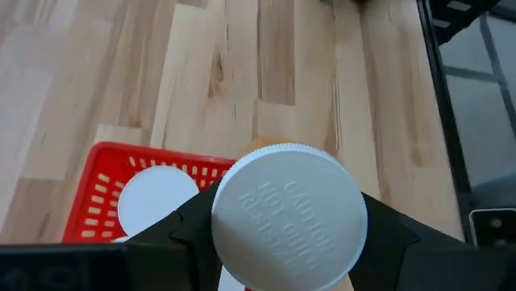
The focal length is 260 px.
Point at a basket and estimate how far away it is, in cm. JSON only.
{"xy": [117, 160], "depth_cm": 16.4}
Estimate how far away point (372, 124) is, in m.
0.283
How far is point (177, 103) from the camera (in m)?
0.240
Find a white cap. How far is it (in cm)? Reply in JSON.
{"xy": [289, 213], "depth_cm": 7.5}
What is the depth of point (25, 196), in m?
0.191
